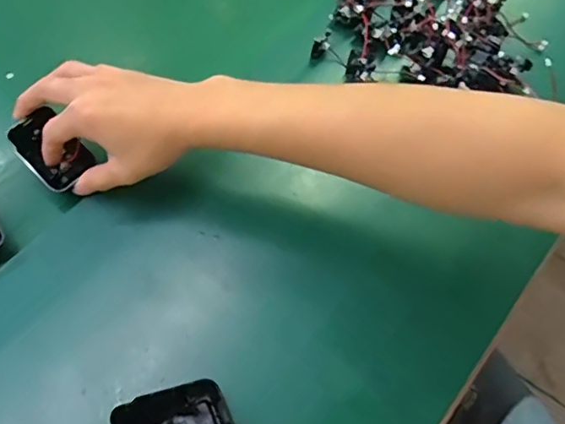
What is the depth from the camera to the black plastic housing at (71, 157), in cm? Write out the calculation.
Edges: (14, 125), (72, 189)
Physical size parallel to the image plane ≈ 7.1 cm
Apparent size = sqrt((72 - 14)^2 + (189 - 125)^2) = 86 px
Focal length ≈ 530 px
Depth = focal length * physical size / apparent size = 530 * 7.1 / 86 = 43.8 cm
